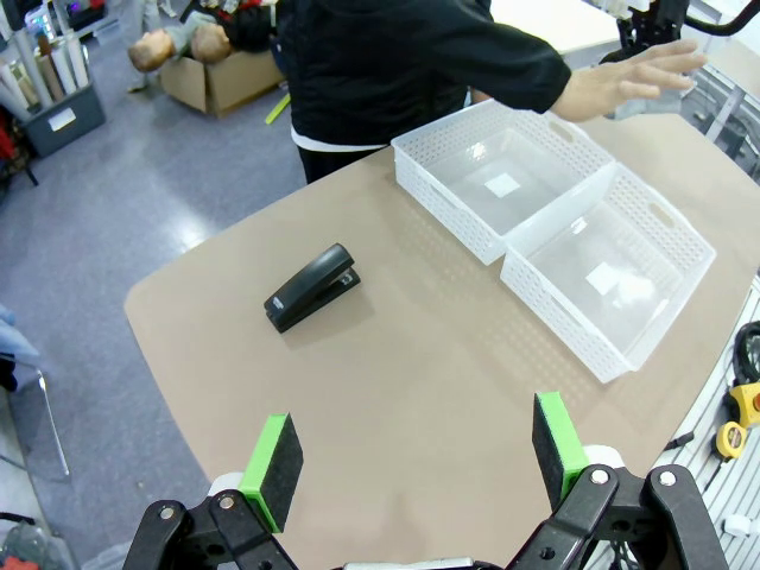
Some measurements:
Query: Give the true size of the stapler along its longest axis.
[a] 1.7 in [b] 2.7 in [c] 4.5 in [d] 7.5 in
Result: c
